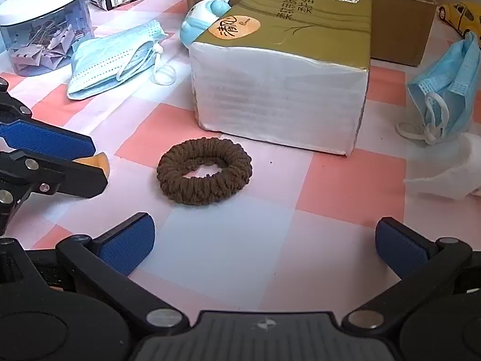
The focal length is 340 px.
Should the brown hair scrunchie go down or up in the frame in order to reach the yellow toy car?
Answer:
up
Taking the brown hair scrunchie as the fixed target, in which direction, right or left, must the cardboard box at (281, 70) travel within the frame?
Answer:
left
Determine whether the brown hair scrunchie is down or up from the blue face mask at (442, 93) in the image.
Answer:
down
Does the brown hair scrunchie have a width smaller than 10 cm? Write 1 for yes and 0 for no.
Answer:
1
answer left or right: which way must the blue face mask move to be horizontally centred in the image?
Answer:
left
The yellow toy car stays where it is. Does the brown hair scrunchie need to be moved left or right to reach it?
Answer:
right
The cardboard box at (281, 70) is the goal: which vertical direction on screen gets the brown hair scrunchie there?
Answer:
up
